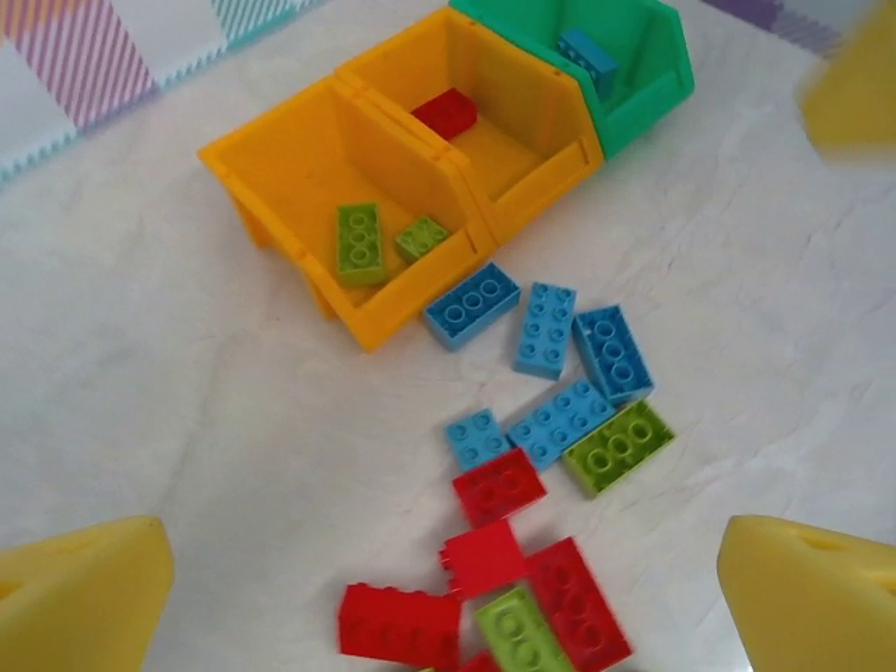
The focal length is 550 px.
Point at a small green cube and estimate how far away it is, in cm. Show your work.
Position in the image: (361, 266)
Edges: (338, 247), (381, 242)
Apparent span = sqrt((381 - 338)^2 + (247 - 242)^2) = 43 px
Real span ≈ 3.4 cm
Depth = focal length * real span / apparent span = 550 * 3.4 / 43 = 43.5 cm
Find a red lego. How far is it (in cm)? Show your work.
Position in the image: (564, 587)
Edges: (550, 622), (601, 594)
Apparent span = sqrt((601 - 550)^2 + (622 - 594)^2) = 58 px
Real span ≈ 3.2 cm
Depth = focal length * real span / apparent span = 550 * 3.2 / 58 = 30.3 cm
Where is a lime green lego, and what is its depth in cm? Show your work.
Position in the image: (623, 441)
Edges: (602, 425), (632, 468)
Apparent span = sqrt((632 - 602)^2 + (468 - 425)^2) = 52 px
Real span ≈ 3.0 cm
Depth = focal length * real span / apparent span = 550 * 3.0 / 52 = 31.7 cm
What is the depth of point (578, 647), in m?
0.28
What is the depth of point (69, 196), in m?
0.47
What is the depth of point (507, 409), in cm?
36.6
